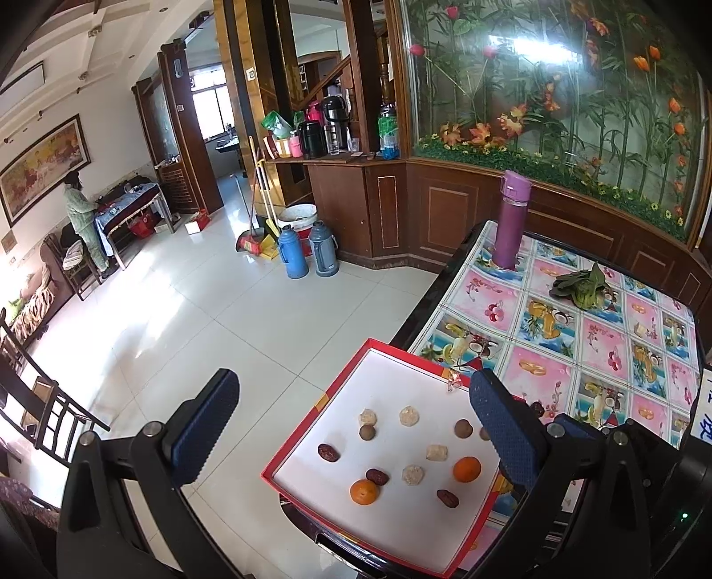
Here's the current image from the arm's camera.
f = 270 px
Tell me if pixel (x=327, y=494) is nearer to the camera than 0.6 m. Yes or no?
yes
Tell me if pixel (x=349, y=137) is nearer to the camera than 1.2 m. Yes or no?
no
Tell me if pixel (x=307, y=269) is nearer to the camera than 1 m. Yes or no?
no
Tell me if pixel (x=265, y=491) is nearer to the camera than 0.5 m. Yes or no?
no
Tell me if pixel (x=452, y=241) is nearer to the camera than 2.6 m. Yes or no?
yes
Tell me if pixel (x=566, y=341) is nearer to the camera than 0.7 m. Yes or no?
yes
